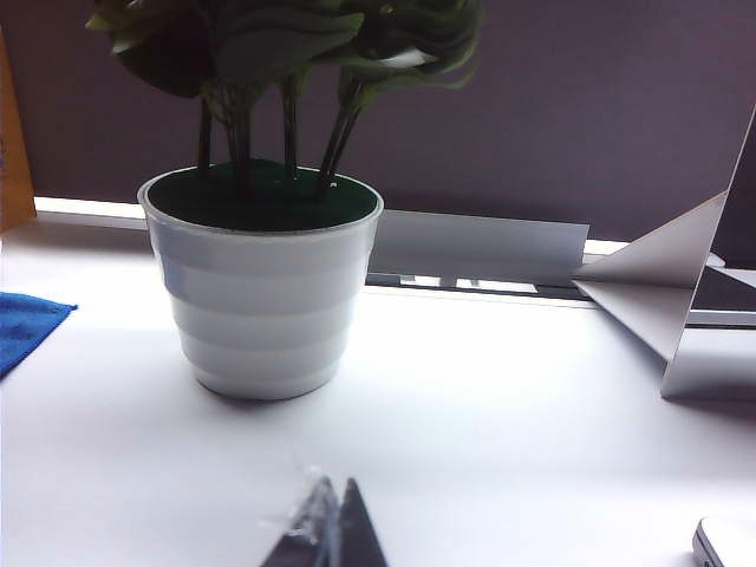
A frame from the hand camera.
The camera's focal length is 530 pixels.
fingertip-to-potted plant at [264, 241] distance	22.5 cm
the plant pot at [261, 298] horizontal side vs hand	left
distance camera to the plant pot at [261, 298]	32.4 cm
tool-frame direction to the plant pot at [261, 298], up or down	down
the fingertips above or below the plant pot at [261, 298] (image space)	below
